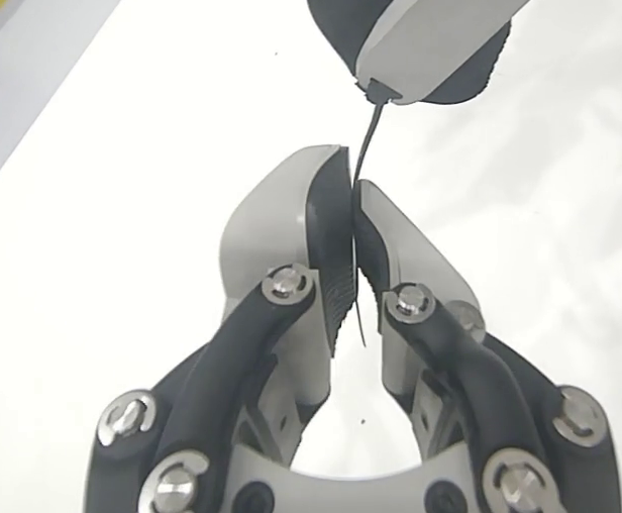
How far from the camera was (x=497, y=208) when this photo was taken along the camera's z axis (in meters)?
0.246

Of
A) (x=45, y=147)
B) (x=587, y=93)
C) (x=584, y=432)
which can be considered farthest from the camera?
(x=45, y=147)

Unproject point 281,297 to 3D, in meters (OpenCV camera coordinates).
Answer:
(-0.005, 0.007, 0.090)

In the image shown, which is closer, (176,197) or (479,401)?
(479,401)

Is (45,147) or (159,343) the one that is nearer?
(159,343)

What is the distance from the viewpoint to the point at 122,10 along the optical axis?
1.466 ft

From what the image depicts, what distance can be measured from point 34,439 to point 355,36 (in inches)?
12.69

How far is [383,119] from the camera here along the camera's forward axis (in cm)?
29.3

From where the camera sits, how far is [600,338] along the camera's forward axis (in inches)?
8.28

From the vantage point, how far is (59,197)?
38.5 centimetres

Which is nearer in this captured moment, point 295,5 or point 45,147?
point 295,5

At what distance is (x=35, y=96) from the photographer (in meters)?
1.523

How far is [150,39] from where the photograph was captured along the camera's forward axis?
0.412m

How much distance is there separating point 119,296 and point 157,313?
36 mm

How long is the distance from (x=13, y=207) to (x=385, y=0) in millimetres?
400

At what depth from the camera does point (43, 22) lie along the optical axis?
1.651 meters

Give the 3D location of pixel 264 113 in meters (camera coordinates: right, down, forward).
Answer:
(-0.035, -0.109, 0.334)

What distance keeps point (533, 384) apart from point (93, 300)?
0.317 m

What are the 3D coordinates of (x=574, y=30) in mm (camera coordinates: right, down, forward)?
(169, -144, 257)

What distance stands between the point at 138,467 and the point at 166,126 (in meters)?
0.336

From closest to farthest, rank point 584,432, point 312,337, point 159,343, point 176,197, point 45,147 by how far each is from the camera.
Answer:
point 584,432, point 312,337, point 159,343, point 176,197, point 45,147

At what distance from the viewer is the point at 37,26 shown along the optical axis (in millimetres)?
1656

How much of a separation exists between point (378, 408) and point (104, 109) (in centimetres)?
34.1
